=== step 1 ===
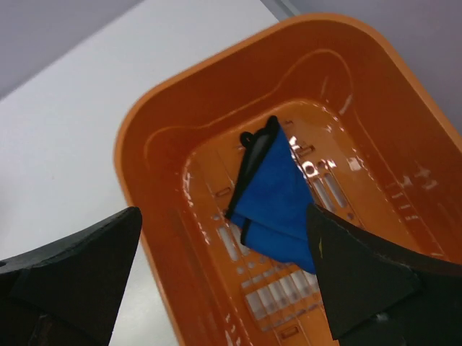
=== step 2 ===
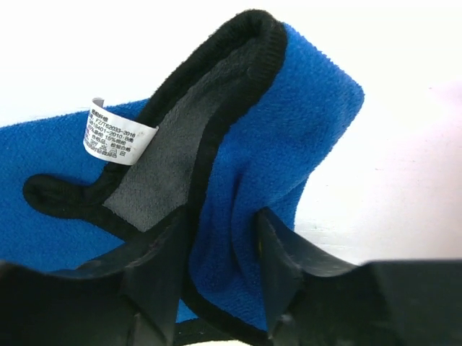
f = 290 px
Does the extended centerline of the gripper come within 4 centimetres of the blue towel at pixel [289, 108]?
no
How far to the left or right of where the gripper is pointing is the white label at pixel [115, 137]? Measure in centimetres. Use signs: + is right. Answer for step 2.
-4.5
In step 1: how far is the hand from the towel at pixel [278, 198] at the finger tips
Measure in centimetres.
21.5
